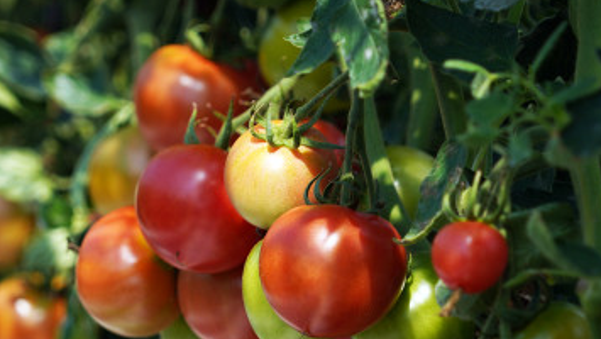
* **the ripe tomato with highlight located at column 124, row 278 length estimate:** 6 centimeters.
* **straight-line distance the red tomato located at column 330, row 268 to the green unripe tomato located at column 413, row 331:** 5 centimeters.
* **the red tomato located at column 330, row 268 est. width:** 6 centimeters.
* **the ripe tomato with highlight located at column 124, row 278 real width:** 5 centimeters.
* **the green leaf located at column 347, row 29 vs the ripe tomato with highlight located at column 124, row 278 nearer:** The green leaf.
